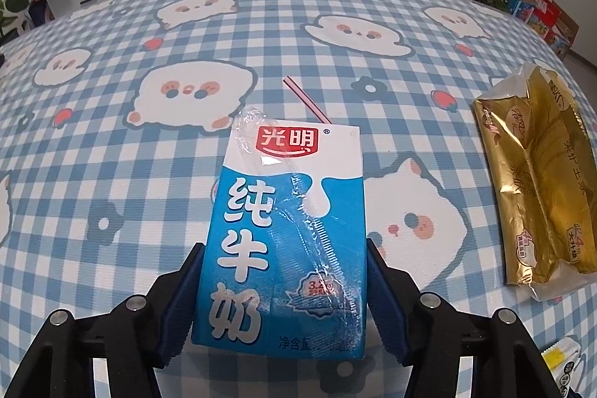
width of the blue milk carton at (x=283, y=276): 6.2 cm.
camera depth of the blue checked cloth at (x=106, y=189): 16.6 cm.
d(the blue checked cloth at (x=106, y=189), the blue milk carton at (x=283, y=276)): 13.9 cm.
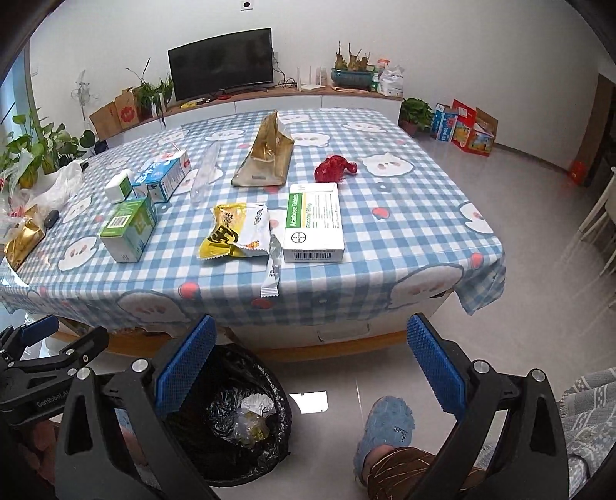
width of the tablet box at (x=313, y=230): 6.0 cm.
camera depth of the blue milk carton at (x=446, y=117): 156.2 cm.
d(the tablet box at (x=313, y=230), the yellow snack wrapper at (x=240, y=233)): 8.5 cm.
